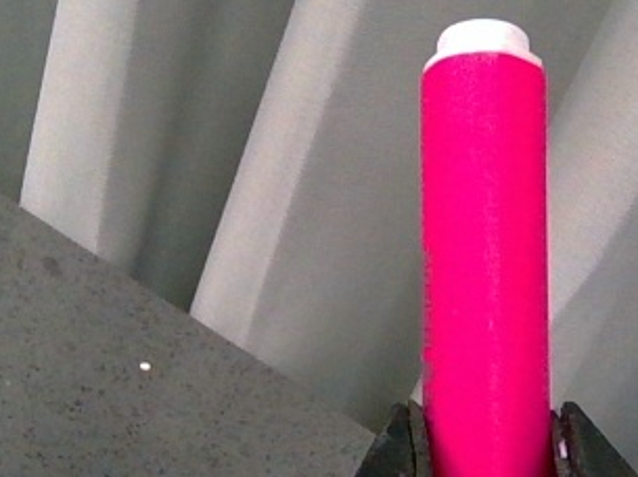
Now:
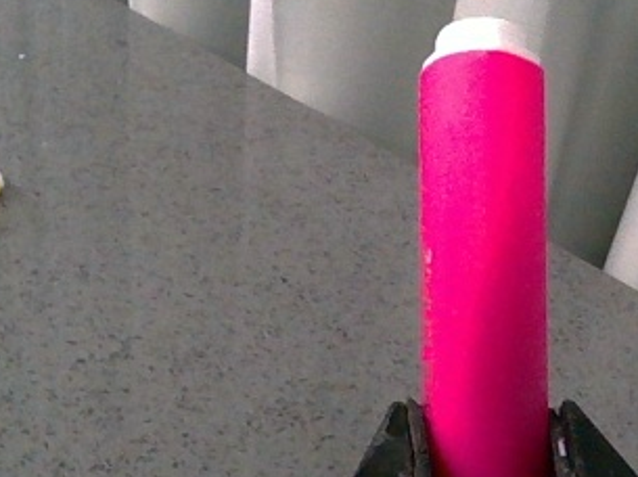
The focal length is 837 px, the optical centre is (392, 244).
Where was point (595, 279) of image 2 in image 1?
[174, 320]
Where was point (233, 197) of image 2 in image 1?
out of view
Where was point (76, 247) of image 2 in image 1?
out of view
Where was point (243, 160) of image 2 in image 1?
out of view
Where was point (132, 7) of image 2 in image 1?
out of view
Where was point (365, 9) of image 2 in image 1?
out of view
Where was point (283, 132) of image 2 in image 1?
out of view
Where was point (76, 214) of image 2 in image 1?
out of view
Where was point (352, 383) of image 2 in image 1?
out of view
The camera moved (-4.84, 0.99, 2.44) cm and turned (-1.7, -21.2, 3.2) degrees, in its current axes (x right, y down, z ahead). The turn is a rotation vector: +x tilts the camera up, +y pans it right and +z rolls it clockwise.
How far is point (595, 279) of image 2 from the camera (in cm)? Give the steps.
Same point in image 1: (174, 320)
Lens distortion: small
With the camera's turn undone = (174, 320) rotated by (1.7, 21.2, -3.2) degrees = (493, 296)
Disparity in x = 493 - 595 = -102 px
Pixels from centre = 493 - 392 = 101 px
Depth = (focal length * move right - pixels from centre * move ahead) / disparity = (837 * (-4.84) - 101 * 2.44) / (-102) = (-4051.08 - 246.44) / (-102) = -4297.52 / (-102) = 42.1 cm
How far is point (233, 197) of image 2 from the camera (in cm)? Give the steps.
Same point in image 1: out of view, so can't triangulate
Depth by eye: about 43.3 cm
